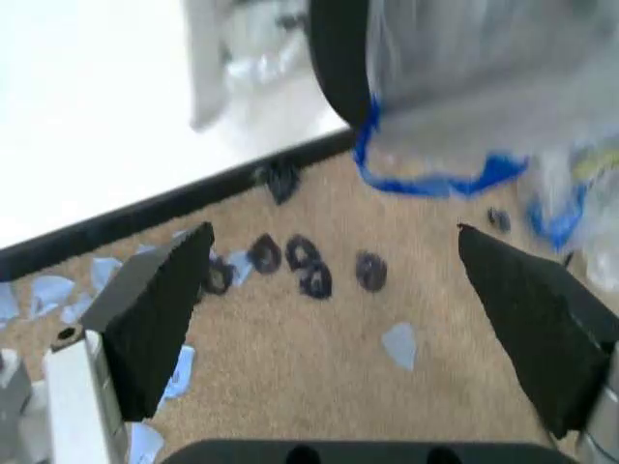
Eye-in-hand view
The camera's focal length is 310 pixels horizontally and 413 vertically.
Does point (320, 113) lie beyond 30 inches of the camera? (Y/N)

N

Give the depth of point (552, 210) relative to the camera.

Around 675 millimeters.

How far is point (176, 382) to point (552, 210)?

approx 775 millimeters

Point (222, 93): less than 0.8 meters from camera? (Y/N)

Y

